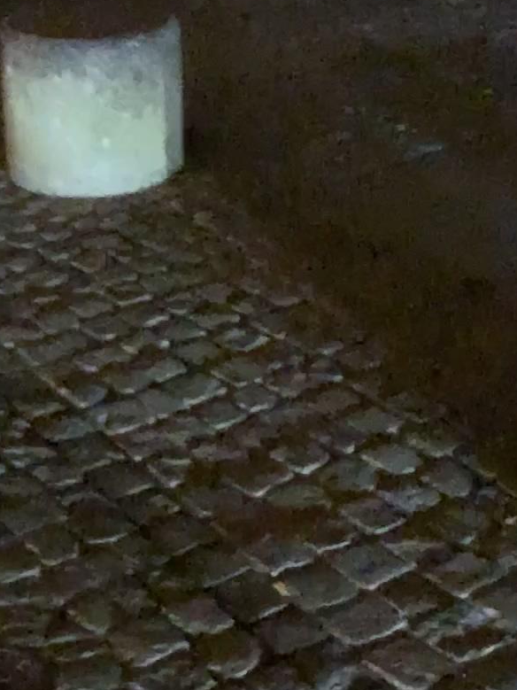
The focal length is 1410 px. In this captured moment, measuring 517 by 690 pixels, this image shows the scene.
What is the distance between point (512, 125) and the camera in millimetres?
4098

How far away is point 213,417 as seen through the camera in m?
2.66

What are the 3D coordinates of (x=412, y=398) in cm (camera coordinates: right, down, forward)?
(29, 10, 273)

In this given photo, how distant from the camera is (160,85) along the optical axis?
3709 millimetres

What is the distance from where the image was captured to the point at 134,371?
2.82m

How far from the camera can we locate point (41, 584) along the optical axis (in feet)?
7.17

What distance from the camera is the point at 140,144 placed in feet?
12.1

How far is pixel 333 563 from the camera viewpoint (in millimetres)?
2268

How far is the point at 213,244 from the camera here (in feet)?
11.1

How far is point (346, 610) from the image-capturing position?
7.10 ft
